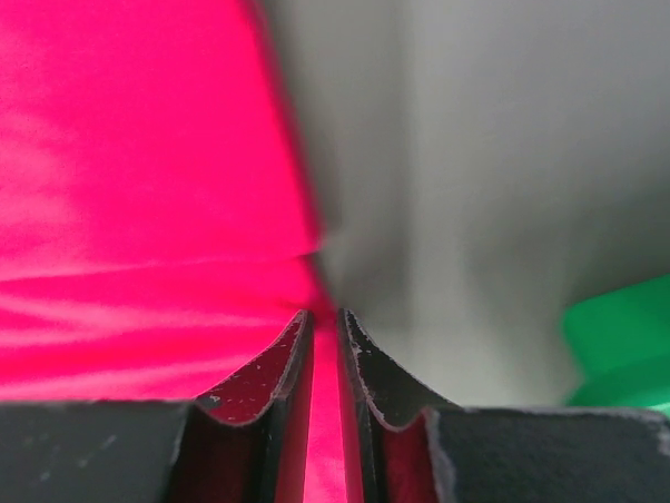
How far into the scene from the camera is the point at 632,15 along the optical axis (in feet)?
0.354

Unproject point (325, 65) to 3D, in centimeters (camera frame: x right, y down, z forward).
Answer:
(-0.3, -5.3, 12.4)

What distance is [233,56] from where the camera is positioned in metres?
0.125

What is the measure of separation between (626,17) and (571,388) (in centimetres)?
11.3

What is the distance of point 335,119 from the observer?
0.423ft

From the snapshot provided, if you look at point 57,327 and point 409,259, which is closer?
point 409,259

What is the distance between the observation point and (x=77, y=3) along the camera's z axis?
125 millimetres

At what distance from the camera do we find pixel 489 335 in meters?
0.146

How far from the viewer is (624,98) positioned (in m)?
0.115

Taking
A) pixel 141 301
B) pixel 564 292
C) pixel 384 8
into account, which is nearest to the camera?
pixel 384 8

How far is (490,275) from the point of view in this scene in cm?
13.9

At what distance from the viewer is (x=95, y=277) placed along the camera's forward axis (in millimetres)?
158

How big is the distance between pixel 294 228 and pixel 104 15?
8.2 cm

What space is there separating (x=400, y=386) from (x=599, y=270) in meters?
0.087

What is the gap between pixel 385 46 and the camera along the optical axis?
0.392 ft

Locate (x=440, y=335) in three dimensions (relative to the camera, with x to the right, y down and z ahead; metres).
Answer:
(0.036, 0.029, 0.149)

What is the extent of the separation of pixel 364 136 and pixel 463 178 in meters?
0.032

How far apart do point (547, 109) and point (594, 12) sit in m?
0.024

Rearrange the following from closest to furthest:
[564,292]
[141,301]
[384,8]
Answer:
[384,8], [564,292], [141,301]

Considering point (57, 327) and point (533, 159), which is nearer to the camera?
point (533, 159)

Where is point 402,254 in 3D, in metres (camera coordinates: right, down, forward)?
(0.022, 0.001, 0.141)

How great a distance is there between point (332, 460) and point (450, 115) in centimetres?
13.6

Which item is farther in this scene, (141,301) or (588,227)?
(141,301)
